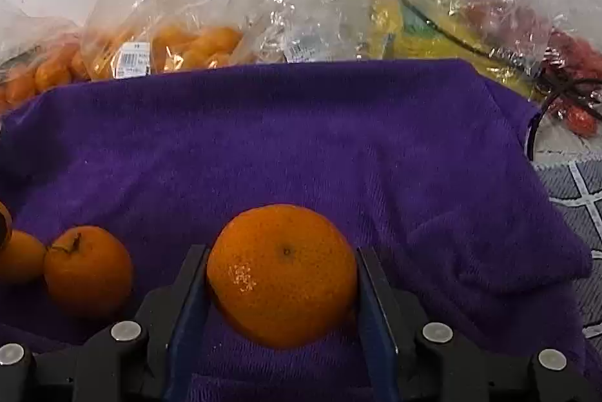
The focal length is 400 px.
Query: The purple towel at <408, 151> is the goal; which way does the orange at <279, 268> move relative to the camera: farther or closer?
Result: farther
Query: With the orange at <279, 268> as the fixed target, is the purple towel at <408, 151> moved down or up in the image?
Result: down
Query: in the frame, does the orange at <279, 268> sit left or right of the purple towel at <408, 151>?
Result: left
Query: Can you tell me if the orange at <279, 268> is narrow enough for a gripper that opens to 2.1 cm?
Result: no
